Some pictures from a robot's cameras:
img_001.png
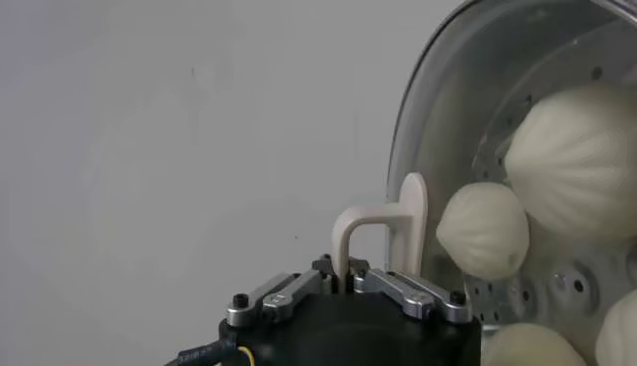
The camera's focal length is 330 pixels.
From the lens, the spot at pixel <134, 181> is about 0.455 m away.
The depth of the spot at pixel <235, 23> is 0.413 m.
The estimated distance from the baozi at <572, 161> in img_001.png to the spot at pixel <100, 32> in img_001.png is 0.516 m.
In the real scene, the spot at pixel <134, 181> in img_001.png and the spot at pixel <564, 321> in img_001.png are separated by 0.493 m, point to point.
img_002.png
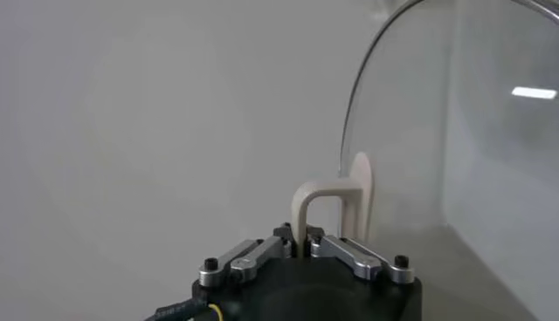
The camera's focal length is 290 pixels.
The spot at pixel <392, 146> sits 0.611 m from the camera.
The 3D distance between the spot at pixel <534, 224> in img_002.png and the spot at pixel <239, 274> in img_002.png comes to 0.391 m.
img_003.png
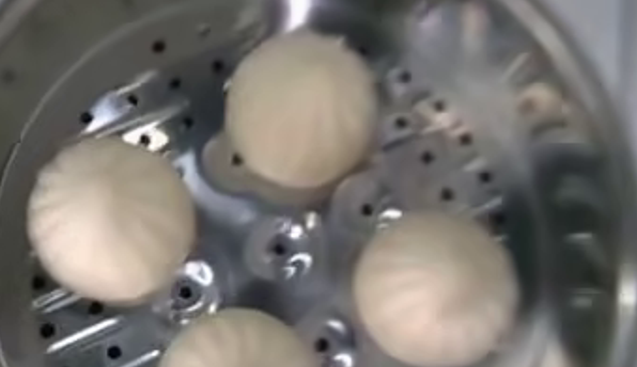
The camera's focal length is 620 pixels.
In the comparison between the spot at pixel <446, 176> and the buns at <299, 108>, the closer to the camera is the buns at <299, 108>.
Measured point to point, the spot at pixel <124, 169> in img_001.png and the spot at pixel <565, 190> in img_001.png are 0.491 m apart.
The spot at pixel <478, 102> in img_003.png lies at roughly 0.331 m from the camera.
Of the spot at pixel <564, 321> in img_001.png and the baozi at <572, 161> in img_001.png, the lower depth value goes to the baozi at <572, 161> in img_001.png.
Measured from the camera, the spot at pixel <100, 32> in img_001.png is 0.416 m away.
